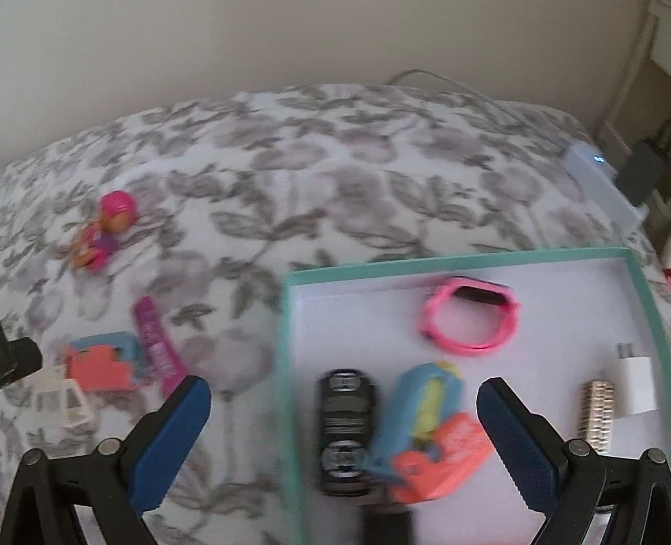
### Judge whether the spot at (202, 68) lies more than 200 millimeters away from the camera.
yep

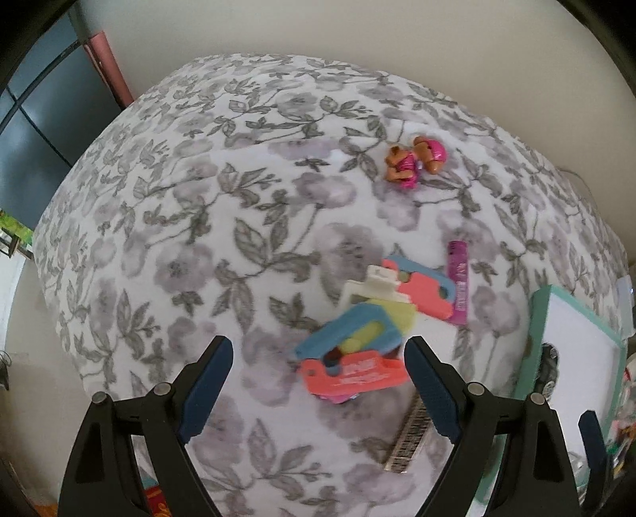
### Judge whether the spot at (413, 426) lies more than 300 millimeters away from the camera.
nope

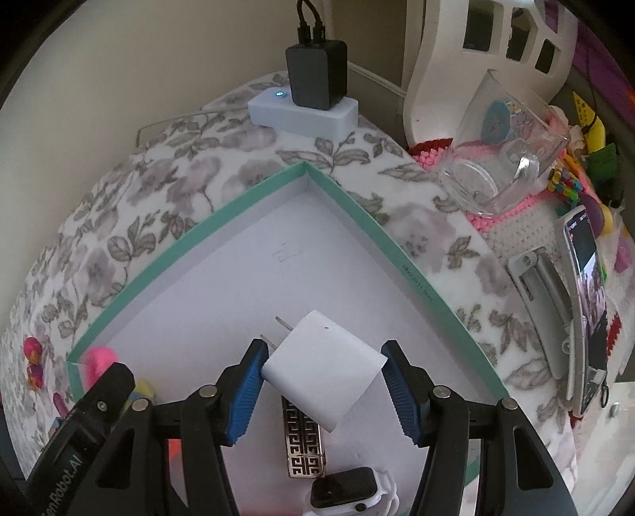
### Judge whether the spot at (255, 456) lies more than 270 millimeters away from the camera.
nope

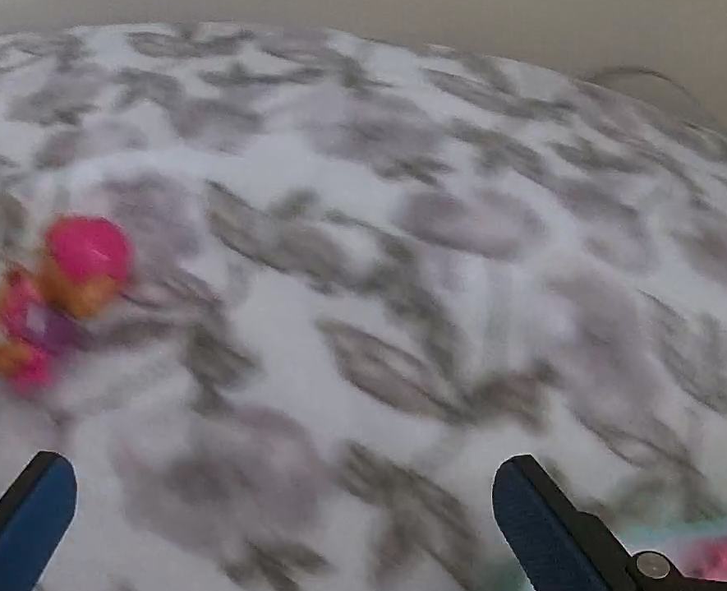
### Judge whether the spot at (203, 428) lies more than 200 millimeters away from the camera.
nope

